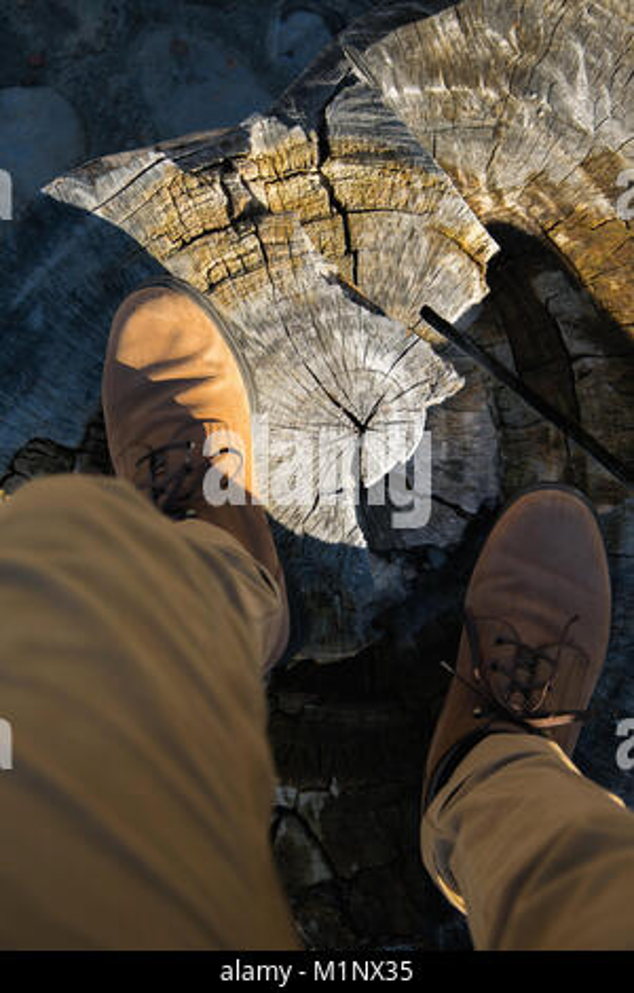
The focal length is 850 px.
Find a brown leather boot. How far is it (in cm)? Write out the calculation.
Pixel: (187, 415)
Opposite edges: (140, 292), (280, 651)
Span in the image = sqrt((280 - 140)^2 + (651 - 292)^2) = 385 px
True span: about 27.0 cm
Distance from the camera = focal length * true span / span in the image = 850 * 27.0 / 385 = 59.6 cm
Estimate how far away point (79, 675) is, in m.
0.344
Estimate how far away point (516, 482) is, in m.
0.637
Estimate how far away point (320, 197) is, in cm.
55.9
